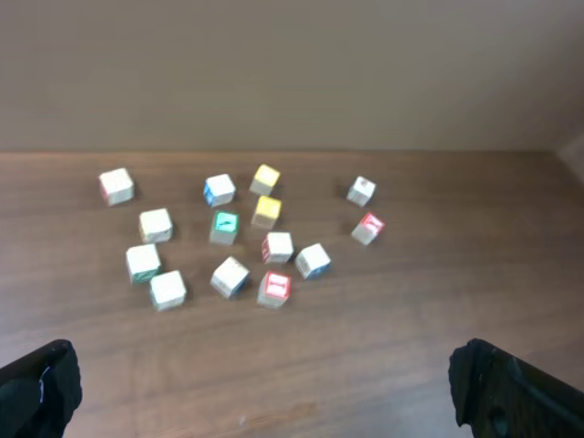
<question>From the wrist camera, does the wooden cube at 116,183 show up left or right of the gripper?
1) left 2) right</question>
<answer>1</answer>
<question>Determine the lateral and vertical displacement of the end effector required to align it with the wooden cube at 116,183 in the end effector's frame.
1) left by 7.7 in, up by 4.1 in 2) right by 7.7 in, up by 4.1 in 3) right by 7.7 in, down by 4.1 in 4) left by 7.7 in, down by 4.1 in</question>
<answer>4</answer>
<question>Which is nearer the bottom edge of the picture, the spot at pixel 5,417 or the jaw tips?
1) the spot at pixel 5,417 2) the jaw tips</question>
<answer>1</answer>
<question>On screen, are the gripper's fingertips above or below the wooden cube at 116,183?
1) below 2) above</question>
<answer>1</answer>
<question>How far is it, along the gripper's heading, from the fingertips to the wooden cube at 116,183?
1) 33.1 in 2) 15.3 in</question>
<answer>2</answer>
